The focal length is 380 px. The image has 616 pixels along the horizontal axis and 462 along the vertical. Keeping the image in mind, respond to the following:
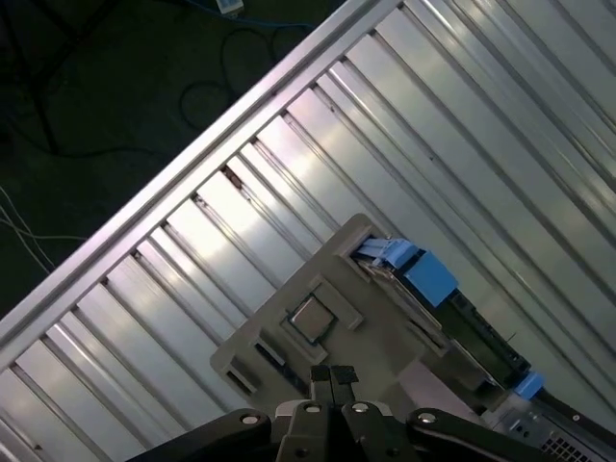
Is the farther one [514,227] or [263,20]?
[263,20]

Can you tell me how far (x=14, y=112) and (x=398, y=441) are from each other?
146.5 centimetres

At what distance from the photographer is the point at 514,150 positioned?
38.2cm

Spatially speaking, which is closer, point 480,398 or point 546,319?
point 480,398

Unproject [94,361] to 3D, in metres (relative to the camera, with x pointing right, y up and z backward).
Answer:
(-0.206, -0.123, -0.369)

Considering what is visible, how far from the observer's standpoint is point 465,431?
0.336ft

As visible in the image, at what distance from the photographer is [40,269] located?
117.0cm

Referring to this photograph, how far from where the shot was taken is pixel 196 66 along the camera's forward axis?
117.6 centimetres

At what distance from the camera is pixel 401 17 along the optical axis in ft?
1.238

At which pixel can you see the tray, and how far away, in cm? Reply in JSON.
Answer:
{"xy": [376, 338], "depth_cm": 36.9}

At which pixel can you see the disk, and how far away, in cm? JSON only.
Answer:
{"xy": [423, 274], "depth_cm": 21.8}

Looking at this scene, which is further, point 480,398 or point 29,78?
point 29,78

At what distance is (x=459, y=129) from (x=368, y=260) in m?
0.188

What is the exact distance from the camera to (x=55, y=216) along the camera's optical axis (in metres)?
1.169

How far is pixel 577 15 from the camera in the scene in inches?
15.08

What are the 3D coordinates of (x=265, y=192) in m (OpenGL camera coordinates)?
(-0.040, 0.042, -0.375)

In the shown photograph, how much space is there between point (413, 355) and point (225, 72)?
42.50 inches

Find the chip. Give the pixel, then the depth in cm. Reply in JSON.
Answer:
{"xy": [311, 316], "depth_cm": 35.9}

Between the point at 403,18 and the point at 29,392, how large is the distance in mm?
520

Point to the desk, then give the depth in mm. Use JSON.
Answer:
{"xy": [433, 125], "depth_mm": 380}

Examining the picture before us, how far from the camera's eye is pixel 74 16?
3.797 ft
